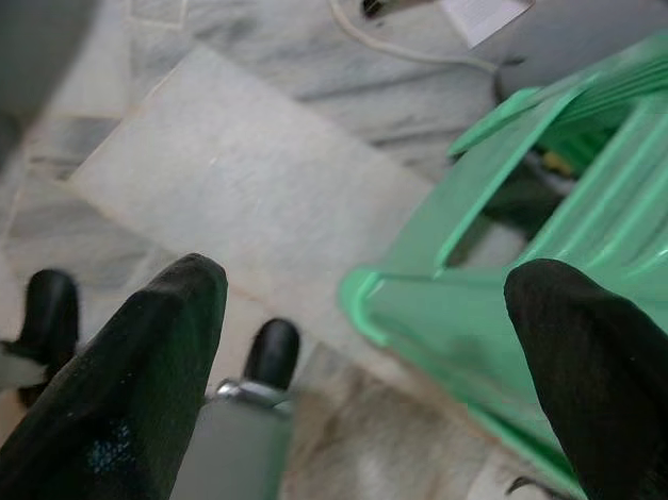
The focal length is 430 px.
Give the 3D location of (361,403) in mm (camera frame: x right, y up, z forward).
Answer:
(41, -229, 646)

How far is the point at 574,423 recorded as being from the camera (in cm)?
7.7

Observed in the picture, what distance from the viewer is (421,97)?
667 millimetres

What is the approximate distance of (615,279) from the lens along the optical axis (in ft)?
0.786

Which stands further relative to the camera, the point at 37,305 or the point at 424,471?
the point at 424,471

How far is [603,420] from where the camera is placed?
0.069 metres

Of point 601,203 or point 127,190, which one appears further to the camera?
point 127,190

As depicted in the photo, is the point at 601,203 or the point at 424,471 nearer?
the point at 601,203

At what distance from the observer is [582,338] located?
0.238ft

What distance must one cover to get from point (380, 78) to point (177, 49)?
309 millimetres

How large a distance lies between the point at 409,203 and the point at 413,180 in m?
0.037

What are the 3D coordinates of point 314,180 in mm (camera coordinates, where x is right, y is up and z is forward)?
(-29, 105, 651)

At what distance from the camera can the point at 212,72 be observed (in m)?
0.641

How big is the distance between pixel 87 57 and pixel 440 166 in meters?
0.550

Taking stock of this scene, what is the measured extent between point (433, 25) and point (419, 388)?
0.563m

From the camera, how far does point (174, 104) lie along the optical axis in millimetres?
635

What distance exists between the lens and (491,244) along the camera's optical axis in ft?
2.241

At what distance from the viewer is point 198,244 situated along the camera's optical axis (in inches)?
25.01

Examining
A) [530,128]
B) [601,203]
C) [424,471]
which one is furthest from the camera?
[424,471]

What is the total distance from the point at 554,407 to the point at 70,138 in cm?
71.4

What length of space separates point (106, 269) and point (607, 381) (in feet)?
2.201

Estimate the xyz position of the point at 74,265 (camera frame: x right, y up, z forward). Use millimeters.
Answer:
(-376, -22, 620)

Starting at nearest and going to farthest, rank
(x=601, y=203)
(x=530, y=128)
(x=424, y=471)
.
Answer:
(x=601, y=203)
(x=530, y=128)
(x=424, y=471)
